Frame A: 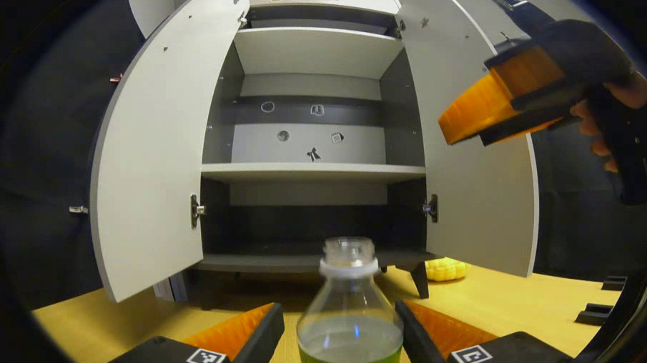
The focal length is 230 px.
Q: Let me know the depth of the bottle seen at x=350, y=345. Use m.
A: 0.085 m
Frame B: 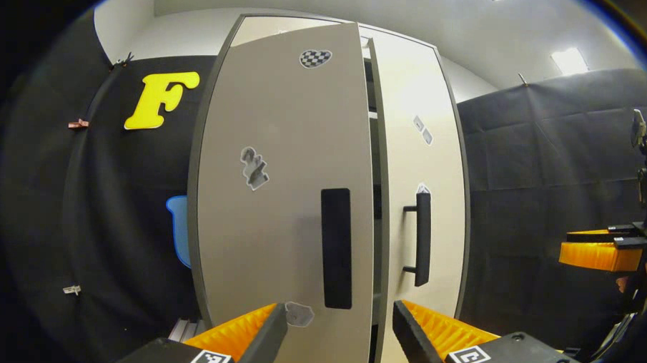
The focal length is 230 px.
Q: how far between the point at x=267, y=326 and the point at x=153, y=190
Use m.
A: 0.822 m
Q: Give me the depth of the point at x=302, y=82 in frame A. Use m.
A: 0.744 m
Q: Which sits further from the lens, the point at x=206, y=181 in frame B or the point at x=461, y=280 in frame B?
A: the point at x=461, y=280 in frame B
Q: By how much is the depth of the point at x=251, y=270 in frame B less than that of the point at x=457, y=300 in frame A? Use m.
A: 0.088 m
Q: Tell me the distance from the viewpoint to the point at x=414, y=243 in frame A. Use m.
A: 0.506 m
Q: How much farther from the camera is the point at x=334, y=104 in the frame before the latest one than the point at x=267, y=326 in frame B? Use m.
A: 0.639 m
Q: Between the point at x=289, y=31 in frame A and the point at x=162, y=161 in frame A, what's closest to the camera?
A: the point at x=162, y=161 in frame A
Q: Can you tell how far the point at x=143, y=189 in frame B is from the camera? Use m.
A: 0.656 m
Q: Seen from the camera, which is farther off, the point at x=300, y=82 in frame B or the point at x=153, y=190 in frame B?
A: the point at x=153, y=190 in frame B
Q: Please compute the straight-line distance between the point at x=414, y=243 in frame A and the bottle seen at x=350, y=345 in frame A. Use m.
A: 0.476 m
